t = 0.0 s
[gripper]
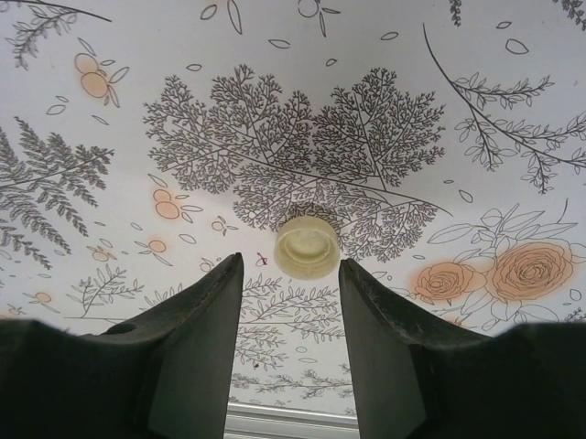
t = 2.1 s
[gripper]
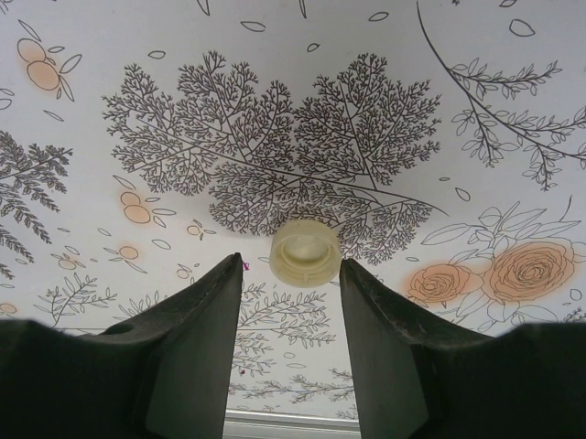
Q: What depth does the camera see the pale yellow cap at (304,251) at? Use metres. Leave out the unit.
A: 0.153
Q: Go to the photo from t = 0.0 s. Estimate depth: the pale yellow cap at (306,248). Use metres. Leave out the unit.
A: 0.170
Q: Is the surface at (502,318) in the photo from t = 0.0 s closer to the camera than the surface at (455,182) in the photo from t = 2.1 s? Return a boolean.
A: false
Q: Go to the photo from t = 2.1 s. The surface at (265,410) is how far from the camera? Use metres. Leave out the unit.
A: 0.249
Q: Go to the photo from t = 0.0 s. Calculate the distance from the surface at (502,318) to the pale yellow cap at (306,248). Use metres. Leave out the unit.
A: 0.118
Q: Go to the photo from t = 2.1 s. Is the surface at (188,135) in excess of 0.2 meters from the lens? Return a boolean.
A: false
